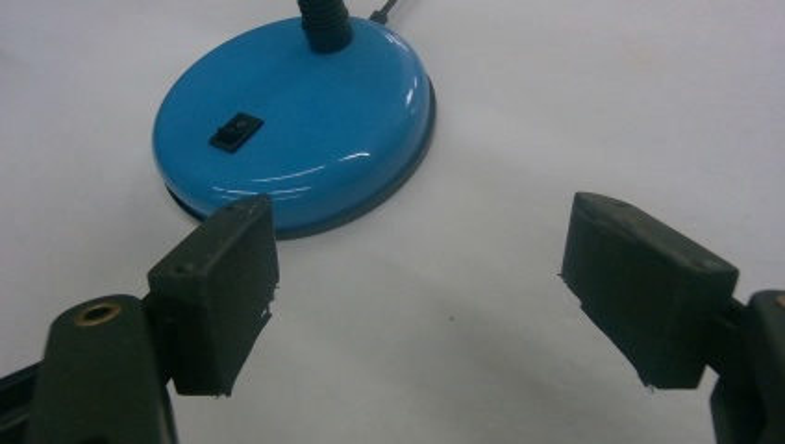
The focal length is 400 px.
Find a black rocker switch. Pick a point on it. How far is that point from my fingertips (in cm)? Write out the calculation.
Where the fingertips would meet: pixel (423, 245), depth ≈ 11.2 cm
Black rocker switch: pixel (234, 132), depth ≈ 17.7 cm
Ahead = object depth - fingertip depth = 17.7 - 11.2 = 6.5 cm
Right of the fingertips ≈ -7.8 cm
Down from the fingertips ≈ -4.6 cm
Distance = √(ahead² + right² + down²) = √(6.5² + (-7.8)² + (-4.6)²) = 11.1 cm
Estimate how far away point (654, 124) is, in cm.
18.3
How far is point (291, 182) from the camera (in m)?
0.162
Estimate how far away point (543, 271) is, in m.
0.151
